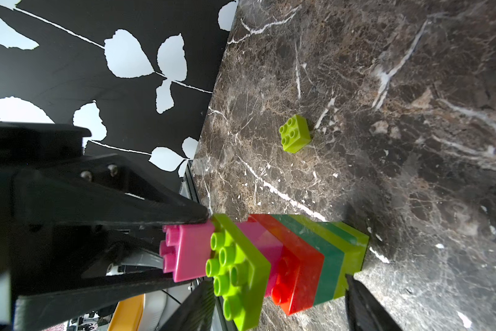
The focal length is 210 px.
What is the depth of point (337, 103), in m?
0.226
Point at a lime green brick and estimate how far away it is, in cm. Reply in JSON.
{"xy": [293, 131], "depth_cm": 24.2}
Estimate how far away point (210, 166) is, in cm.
50.9
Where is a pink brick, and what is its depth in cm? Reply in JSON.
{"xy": [185, 248], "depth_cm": 12.0}
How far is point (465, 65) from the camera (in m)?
0.142
